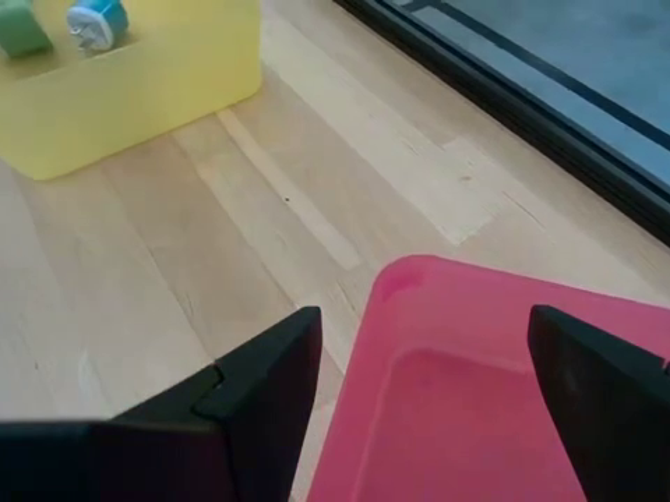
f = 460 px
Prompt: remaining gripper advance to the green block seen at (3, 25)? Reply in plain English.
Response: The green block seen at (3, 25): 278 millimetres.

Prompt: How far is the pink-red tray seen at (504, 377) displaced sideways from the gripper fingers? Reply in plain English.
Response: 45 millimetres right.

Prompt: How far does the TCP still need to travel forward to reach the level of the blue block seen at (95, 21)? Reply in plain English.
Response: 288 millimetres.

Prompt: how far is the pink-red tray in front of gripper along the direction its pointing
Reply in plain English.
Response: 88 millimetres or so.

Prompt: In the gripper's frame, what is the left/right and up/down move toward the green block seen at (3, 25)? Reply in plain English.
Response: Approximately 299 millimetres left and 93 millimetres up.

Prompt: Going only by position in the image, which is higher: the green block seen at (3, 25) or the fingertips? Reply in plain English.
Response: In the image, the green block seen at (3, 25) appears higher than the fingertips.

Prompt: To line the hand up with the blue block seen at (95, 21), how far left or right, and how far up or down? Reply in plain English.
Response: Shift 236 millimetres left and 98 millimetres up.

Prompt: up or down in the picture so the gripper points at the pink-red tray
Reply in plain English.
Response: Move the hand down.

